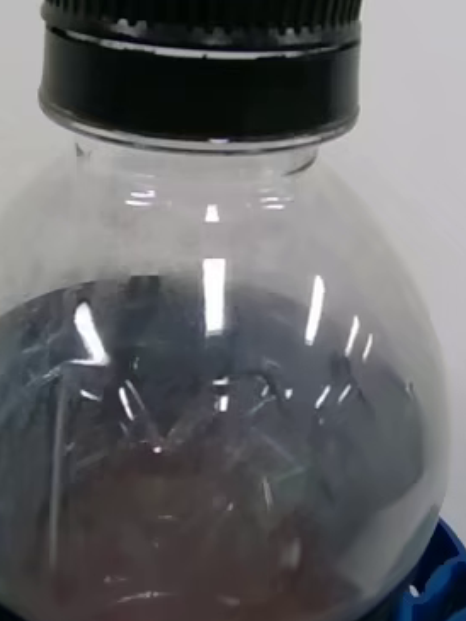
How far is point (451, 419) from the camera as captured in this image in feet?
0.88

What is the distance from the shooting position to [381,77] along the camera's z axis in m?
0.21

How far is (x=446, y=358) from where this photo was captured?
0.835 ft

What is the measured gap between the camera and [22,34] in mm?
187

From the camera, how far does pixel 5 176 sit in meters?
0.20

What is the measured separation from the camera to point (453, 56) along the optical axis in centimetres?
21.1

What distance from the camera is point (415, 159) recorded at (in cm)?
22.2
